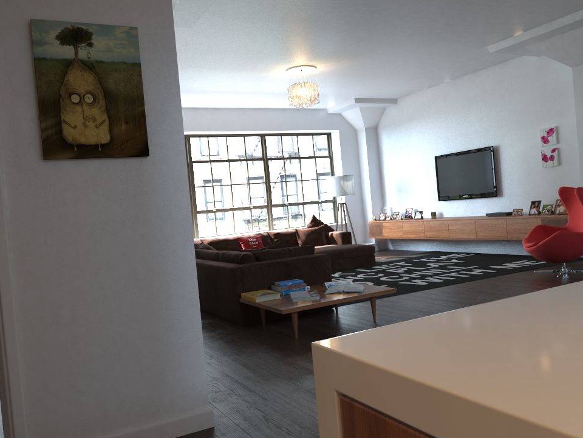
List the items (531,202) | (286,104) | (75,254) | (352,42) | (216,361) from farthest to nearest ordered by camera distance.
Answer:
(286,104) → (531,202) → (352,42) → (216,361) → (75,254)

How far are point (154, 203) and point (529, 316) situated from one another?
2.08 metres

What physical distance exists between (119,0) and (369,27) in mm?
4106

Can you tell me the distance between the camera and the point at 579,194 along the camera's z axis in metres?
5.97

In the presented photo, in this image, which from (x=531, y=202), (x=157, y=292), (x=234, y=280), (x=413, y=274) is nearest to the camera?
(x=157, y=292)

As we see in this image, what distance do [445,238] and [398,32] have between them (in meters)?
3.98

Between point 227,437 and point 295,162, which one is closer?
point 227,437

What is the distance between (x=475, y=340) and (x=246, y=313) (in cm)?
436

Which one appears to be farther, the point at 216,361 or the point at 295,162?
the point at 295,162

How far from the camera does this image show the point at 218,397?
10.1ft

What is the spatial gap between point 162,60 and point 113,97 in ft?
1.04

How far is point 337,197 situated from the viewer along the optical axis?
11.4 metres

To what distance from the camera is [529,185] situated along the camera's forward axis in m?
8.12

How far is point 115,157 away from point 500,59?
23.7 feet

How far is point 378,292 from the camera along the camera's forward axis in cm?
453

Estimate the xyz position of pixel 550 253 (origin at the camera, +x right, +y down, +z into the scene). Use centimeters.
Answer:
(293, 39, 608)

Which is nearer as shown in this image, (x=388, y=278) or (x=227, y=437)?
(x=227, y=437)

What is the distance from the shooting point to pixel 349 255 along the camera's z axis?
835 cm

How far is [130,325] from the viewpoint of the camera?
2491mm

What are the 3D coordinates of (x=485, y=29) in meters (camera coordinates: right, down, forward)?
(2.36, -2.30, 6.54)

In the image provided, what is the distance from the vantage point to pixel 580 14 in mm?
6149

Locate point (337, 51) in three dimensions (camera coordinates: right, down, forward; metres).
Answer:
(0.60, -2.16, 6.93)

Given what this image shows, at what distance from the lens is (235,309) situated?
494 cm
